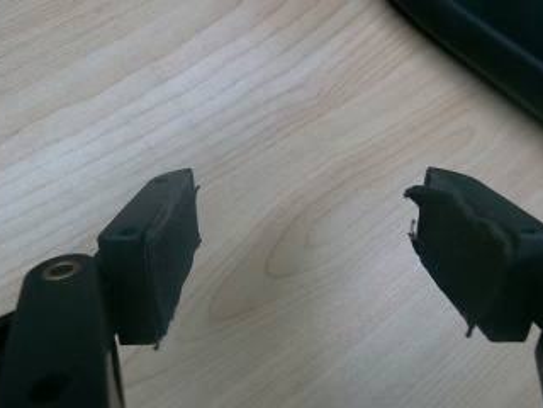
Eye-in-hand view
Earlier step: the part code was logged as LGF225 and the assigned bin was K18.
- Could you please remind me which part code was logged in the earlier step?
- The part code logged was LGF225.
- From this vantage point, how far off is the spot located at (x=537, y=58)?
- ~0.164m
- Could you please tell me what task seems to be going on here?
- The gripper is held open with nothing between its jaws, so it may be getting ready to pick something up, but no particular task is clear.
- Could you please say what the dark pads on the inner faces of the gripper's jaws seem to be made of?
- They seem to be made of a soft, rubbery or foam-like material with ragged edges.
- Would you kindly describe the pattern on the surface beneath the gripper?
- It has a pale grain pattern with flowing lines and elongated, nested loops.
